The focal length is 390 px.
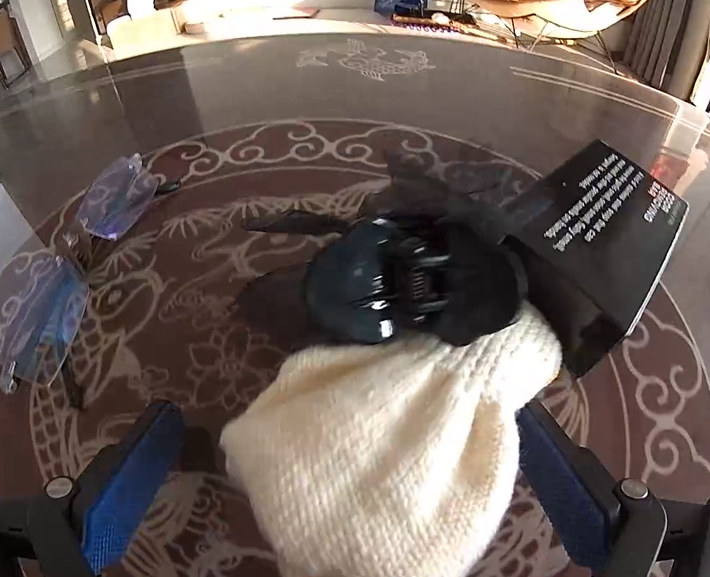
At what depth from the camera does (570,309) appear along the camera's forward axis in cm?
11.2

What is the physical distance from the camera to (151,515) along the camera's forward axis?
0.320 ft

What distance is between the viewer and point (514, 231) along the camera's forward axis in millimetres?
118

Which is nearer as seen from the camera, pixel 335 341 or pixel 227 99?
pixel 335 341

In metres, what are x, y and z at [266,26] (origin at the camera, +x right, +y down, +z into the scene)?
(-0.520, -1.580, 1.921)

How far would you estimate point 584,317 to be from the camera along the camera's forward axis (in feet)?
0.356

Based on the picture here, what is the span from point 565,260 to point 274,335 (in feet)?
0.335

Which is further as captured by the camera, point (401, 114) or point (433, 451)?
point (401, 114)

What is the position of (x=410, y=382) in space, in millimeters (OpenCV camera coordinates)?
(12, 20, 81)

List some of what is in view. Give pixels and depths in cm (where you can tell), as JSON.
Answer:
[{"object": "black cloth", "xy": [443, 192]}, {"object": "black box", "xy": [609, 235], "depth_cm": 11.7}, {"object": "cream knitted hat", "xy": [381, 477]}]

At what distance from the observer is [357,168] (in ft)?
0.634

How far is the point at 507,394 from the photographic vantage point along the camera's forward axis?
8.6 cm

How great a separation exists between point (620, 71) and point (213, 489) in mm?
2574

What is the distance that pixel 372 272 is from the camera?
85mm

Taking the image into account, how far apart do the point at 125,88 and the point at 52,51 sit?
4573 mm

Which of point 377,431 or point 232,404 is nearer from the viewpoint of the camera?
point 377,431

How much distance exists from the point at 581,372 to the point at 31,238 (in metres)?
0.289

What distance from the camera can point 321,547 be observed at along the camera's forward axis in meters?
0.061
